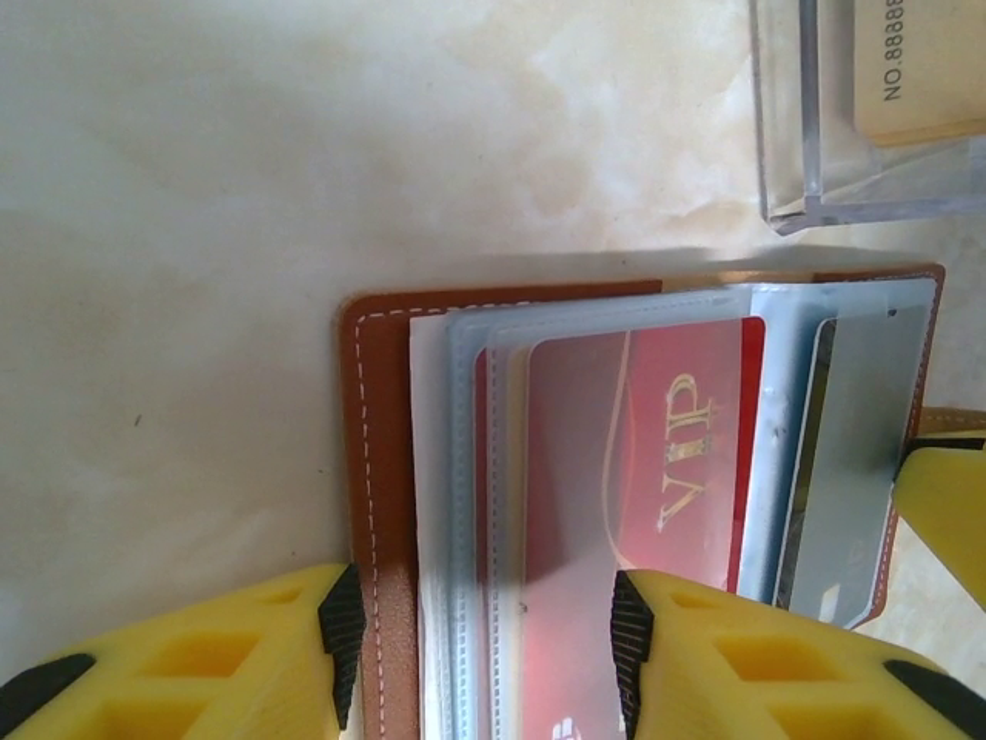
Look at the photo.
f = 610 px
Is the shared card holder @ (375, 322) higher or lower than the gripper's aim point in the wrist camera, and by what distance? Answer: up by 4.0cm
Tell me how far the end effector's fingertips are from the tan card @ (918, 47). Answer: 12.4cm
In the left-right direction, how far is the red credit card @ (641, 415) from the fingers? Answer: right by 2.6cm
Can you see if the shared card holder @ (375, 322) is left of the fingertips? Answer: yes
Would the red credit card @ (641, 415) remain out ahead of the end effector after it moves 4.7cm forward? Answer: no
